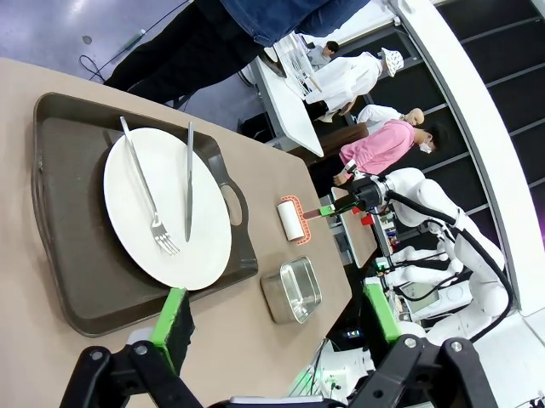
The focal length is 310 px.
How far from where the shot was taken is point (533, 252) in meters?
3.315

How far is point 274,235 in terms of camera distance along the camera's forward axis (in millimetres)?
758

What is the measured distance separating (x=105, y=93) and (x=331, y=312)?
82.8 centimetres

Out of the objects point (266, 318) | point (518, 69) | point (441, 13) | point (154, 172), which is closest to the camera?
point (154, 172)

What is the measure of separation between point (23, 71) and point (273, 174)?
2.320 ft

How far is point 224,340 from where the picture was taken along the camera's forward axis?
455 millimetres

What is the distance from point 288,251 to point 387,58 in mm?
2334

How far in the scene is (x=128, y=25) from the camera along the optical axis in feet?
5.878

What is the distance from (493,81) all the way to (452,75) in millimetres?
674

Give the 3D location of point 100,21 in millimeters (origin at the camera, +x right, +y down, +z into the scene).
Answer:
(-1120, -1227, 1543)

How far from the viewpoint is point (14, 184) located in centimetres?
24.4

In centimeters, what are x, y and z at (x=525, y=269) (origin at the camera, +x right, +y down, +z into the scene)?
(371.1, 89.8, 336.9)

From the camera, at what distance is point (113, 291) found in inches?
12.45

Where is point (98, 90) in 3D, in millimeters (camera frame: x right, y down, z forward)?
(-264, -180, 396)

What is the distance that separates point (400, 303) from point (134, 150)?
2.974 meters

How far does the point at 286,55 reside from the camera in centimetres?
163.8

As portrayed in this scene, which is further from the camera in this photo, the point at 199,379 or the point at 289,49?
the point at 289,49

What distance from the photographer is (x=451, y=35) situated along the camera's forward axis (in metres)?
3.675

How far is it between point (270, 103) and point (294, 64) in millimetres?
666

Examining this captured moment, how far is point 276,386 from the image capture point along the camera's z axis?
0.516 metres

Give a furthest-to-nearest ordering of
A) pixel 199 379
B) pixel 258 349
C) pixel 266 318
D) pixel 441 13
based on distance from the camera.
pixel 441 13 > pixel 266 318 > pixel 258 349 > pixel 199 379

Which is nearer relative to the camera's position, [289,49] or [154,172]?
[154,172]

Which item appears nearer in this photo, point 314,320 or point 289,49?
point 314,320
